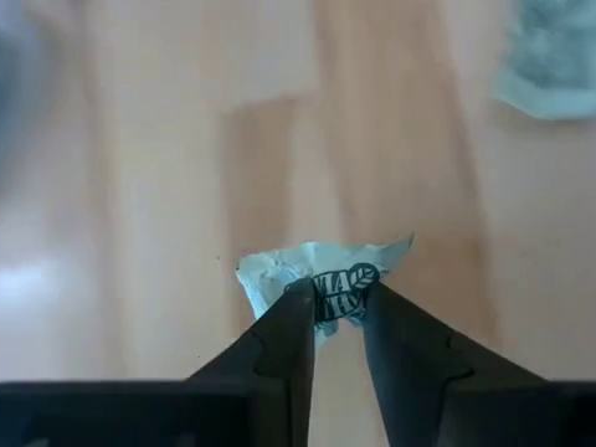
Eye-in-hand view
Give me the range from the camera to the point at (81,371). (in centimetres)

16.1 centimeters.

distance camera the point at (586,41)
(in centimetres)

11.6 centimeters.

Is the point at (345,56) at a shallower depth than the point at (561,286)?

No.

Depth reading at the point at (501,124)? (in centimetres)

12.3 centimeters.

Estimate the distance from the camera to the point at (534,162). (in centimetres)

12.0 centimeters.

Report the depth value at the point at (185,198). (in centimetres)

15.4 centimeters.

Let me check the distance from the point at (345,56) to the point at (534,162). (in centimetres)

7.0 centimeters.

